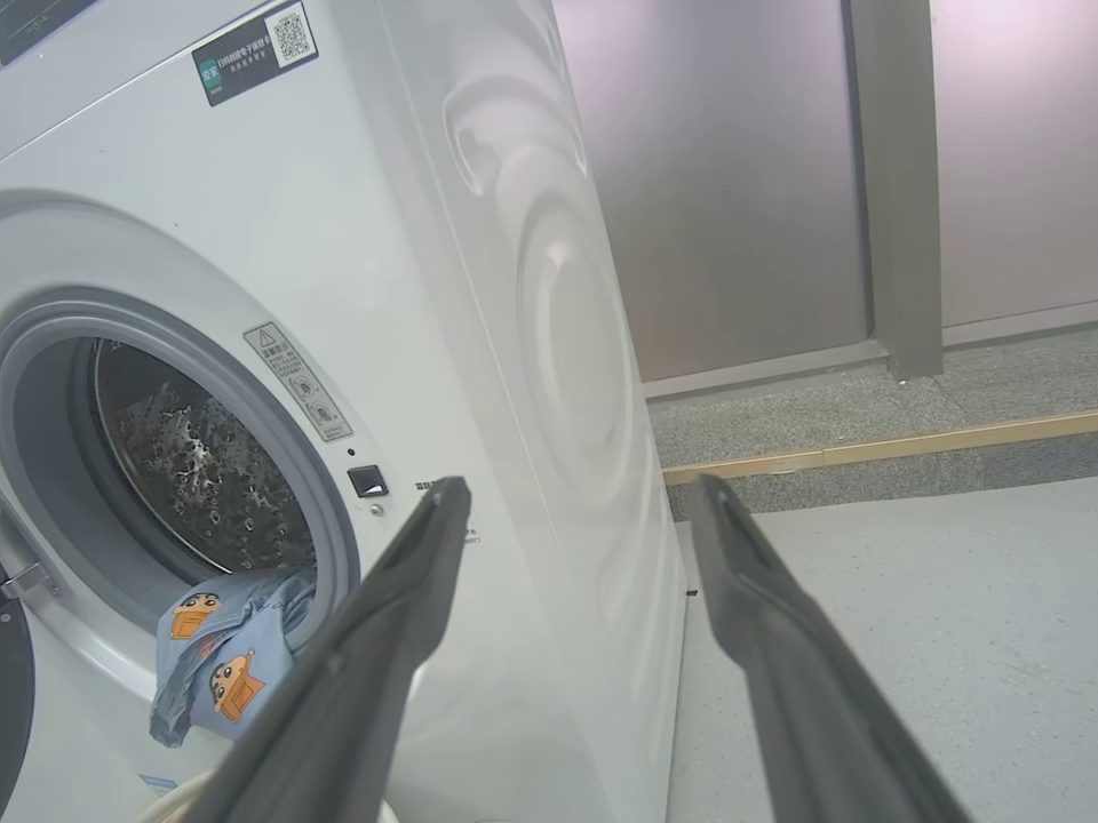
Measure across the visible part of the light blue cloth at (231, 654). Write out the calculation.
Real span ≈ 14.2 cm
Opposite edges: (225, 736), (238, 574)
Span in pixels = √((238 - 225)² + (736 - 574)²) = 163 px
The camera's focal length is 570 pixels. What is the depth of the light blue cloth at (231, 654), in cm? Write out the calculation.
Distance from the camera = focal length · real span / span in pixels = 570 · 14.2 / 163 = 49.7 cm
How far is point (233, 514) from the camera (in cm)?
54.0
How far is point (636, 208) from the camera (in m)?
1.207
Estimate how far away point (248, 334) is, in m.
0.344
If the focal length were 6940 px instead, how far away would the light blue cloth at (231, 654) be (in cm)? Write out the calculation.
Distance from the camera = focal length · real span / span in pixels = 6940 · 14.2 / 163 = 604.6 cm
